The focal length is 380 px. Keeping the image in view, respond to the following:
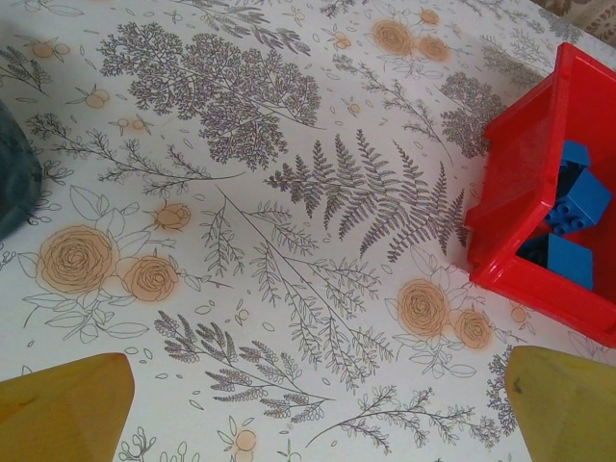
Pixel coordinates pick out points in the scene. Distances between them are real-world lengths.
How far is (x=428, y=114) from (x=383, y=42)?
0.077 meters

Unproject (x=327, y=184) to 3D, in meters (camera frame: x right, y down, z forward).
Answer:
(0.012, -0.034, 0.268)

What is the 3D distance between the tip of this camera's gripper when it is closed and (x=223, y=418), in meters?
0.138

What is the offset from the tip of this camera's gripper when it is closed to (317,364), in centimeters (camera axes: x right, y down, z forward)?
(0.2, 4.6, 13.3)

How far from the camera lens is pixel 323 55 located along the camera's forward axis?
1.003 feet

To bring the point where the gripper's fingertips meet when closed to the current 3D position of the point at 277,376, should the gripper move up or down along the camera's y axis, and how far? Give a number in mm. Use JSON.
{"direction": "down", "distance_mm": 50}

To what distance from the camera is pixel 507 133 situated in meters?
0.300

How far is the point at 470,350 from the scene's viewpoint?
25.7cm

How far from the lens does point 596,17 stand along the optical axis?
425 mm

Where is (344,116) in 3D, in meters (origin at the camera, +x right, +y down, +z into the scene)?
(0.026, -0.089, 0.291)

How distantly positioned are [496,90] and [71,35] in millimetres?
351

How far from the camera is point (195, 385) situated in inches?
8.08

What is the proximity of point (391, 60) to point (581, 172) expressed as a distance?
7.11 inches

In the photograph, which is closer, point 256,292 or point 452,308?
point 256,292

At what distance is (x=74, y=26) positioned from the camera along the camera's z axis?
0.253 m

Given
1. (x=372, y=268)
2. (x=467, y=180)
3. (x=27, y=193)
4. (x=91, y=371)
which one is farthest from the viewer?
(x=467, y=180)

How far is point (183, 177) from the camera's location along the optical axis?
0.241m

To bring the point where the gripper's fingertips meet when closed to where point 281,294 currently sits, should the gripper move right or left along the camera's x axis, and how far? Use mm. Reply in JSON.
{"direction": "left", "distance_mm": 20}

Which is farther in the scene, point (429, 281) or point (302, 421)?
point (429, 281)

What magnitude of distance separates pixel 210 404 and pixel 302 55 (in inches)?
10.21

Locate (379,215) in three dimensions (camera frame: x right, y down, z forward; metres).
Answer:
(0.049, -0.012, 0.272)

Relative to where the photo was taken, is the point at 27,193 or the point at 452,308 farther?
the point at 452,308

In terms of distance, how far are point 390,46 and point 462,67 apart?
74 millimetres

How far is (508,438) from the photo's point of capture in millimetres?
244

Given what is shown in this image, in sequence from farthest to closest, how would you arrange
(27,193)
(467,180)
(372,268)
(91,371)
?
(467,180) > (372,268) > (27,193) > (91,371)

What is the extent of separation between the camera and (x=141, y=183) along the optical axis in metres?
0.232

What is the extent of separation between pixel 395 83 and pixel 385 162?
0.080m
